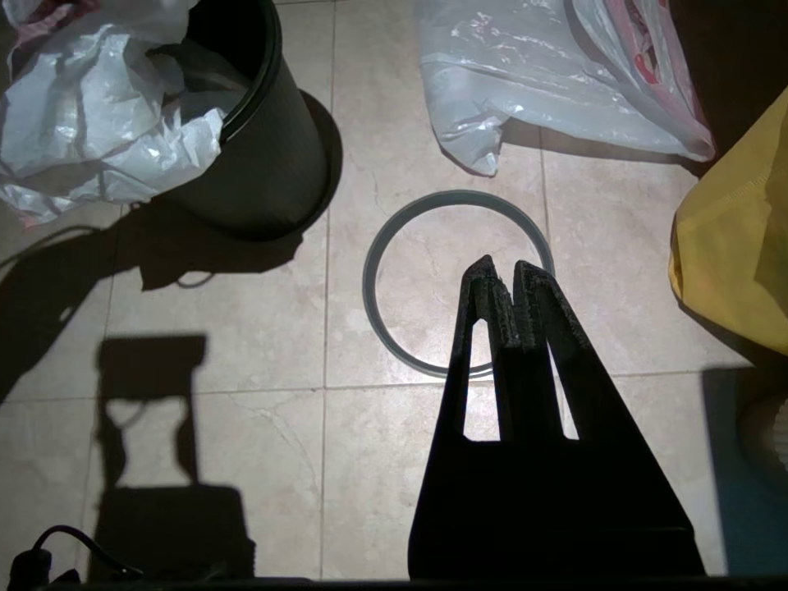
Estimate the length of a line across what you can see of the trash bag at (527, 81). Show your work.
Actual size ~ 33.9 cm
Opposite edges: (425, 89), (687, 71)
Size in the image = sqrt((687 - 425)**2 + (89 - 71)**2) = 263 px
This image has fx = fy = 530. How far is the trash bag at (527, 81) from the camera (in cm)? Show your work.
Depth = focal length * actual size / size in the image = 530 * 33.9 / 263 = 68.3 cm
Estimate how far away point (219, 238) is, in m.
0.72
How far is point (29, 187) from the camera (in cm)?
43.7
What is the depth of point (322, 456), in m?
0.65
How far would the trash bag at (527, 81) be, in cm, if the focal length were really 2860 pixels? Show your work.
Depth = focal length * actual size / size in the image = 2860 * 33.9 / 263 = 368.6 cm
